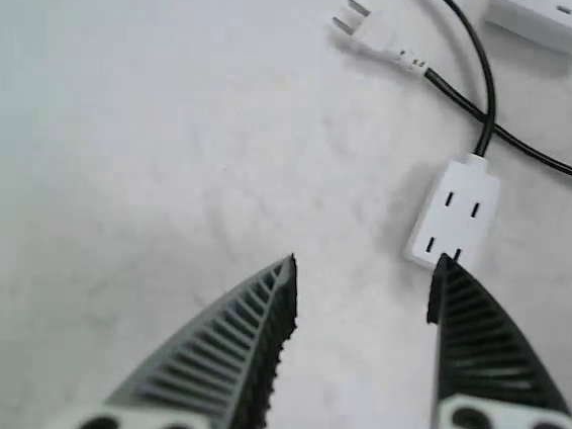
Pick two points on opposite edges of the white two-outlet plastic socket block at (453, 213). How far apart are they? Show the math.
Real size ≈ 2.7 cm
Endpoints: (424, 203), (489, 225)
Size in pixels = √((489 − 424)² + (225 − 203)²) = 69 px
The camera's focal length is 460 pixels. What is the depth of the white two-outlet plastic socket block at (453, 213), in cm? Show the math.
Depth = focal length × real size ÷ size in pixels = 460 × 2.7 ÷ 69 = 18.0 cm
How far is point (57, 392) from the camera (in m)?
0.21
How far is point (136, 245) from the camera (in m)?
0.21
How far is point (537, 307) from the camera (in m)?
0.20
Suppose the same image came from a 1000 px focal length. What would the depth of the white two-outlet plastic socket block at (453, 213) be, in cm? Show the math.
Depth = focal length × real size ÷ size in pixels = 1000 × 2.7 ÷ 69 = 39.1 cm
